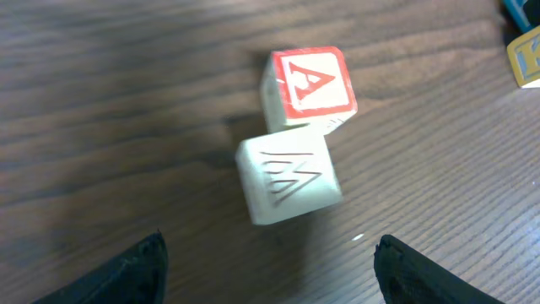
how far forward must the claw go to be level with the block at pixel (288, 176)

1.3 centimetres

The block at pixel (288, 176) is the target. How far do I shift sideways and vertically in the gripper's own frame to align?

right 0.7 centimetres / up 2.2 centimetres

